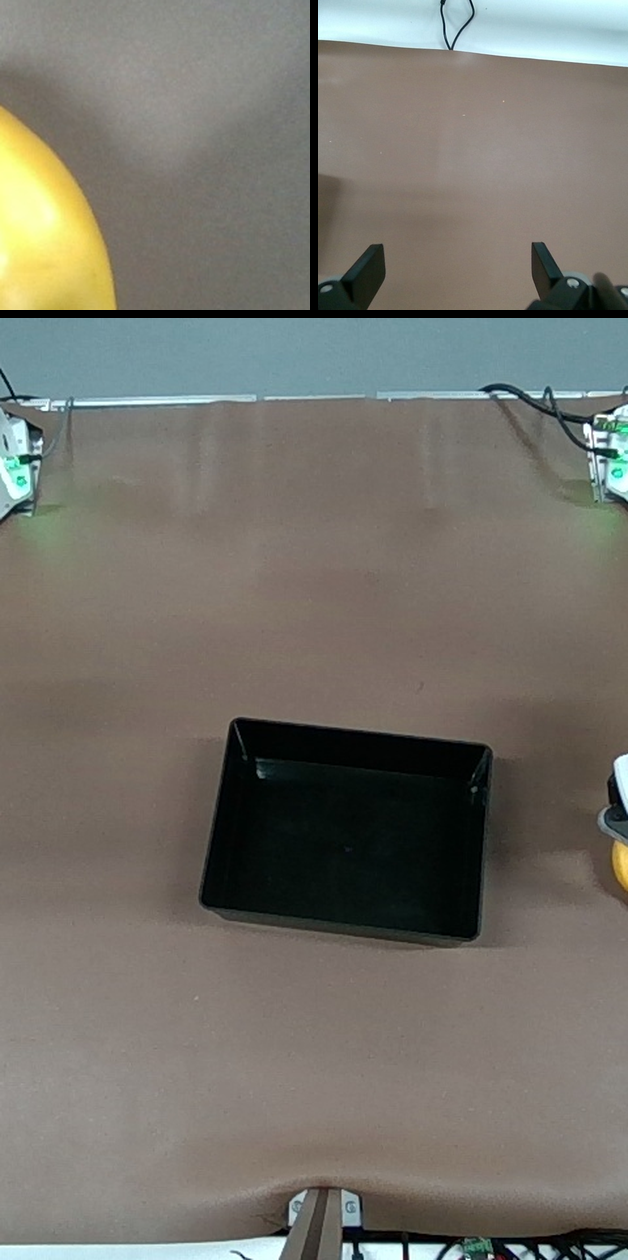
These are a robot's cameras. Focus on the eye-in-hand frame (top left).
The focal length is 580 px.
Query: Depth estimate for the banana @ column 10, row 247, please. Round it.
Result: 13 cm.
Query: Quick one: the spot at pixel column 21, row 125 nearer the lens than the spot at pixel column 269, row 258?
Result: Yes.
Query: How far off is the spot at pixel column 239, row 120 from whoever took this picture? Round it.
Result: 18 cm.
